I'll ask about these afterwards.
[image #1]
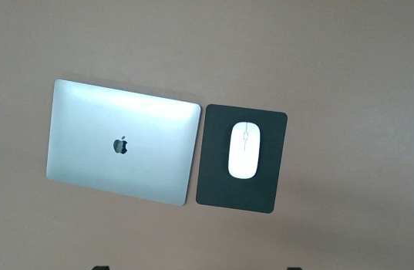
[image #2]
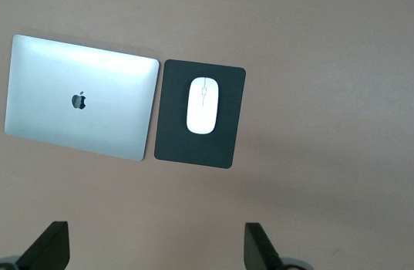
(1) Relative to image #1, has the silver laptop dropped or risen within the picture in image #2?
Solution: risen
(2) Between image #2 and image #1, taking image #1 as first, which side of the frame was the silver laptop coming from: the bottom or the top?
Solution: the bottom
